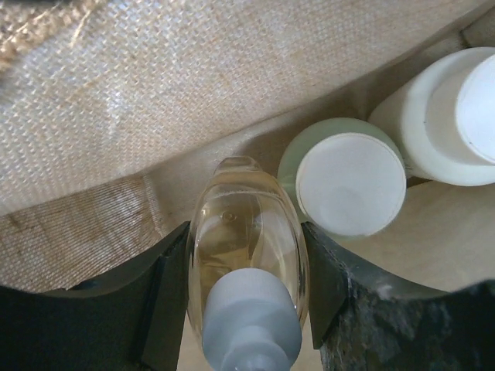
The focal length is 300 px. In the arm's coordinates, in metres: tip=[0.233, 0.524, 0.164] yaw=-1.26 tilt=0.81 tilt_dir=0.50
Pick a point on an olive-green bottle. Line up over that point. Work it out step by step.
Olive-green bottle: pixel (348, 182)
Spot straight below the gripper: (248, 226)
Error right in the picture ≈ 0.046 m
Error up in the picture ≈ 0.023 m
Picture right, in the arm's axes = (cos(yaw), sin(yaw)) = (cos(-1.26), sin(-1.26)) = (0.306, -0.952)
Picture up, in the arm's axes = (-sin(yaw), cos(yaw)) = (0.952, 0.306)
Move = error right × picture right + error up × picture up = 0.046 × (0.306, -0.952) + 0.023 × (0.952, 0.306) = (0.036, -0.037) m
New position = tip + move = (0.233, 0.524) + (0.036, -0.037) = (0.269, 0.487) m
Distance to move = √(0.036² + (-0.037)²) = 0.052 m
Already lined up (within 0.02 m)? 0.052 ≥ 0.02, so no
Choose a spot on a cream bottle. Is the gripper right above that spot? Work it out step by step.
Cream bottle: pixel (456, 116)
Spot straight below the gripper: (248, 226)
Error right in the picture ≈ 0.086 m
Error up in the picture ≈ 0.050 m
Picture right, in the arm's axes = (cos(yaw), sin(yaw)) = (cos(-1.26), sin(-1.26)) = (0.306, -0.952)
Picture up, in the arm's axes = (-sin(yaw), cos(yaw)) = (0.952, 0.306)
Move = error right × picture right + error up × picture up = 0.086 × (0.306, -0.952) + 0.050 × (0.952, 0.306) = (0.074, -0.067) m
New position = tip + move = (0.233, 0.524) + (0.074, -0.067) = (0.307, 0.457) m
Distance to move = √(0.074² + (-0.067)²) = 0.100 m
Lined up (within 0.02 m)? 0.100 ≥ 0.02, so no
